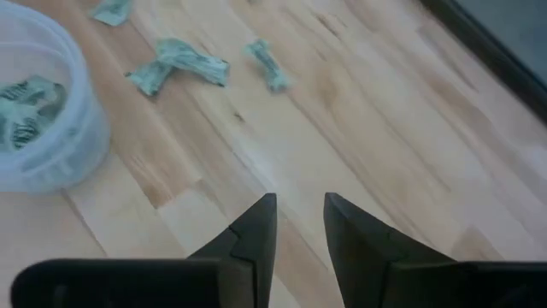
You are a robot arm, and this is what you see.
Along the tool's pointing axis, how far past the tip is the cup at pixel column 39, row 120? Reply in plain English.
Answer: Looks like 9.0cm.
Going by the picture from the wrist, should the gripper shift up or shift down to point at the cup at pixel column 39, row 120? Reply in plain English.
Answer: Shift up, then it points at the cup at pixel column 39, row 120.
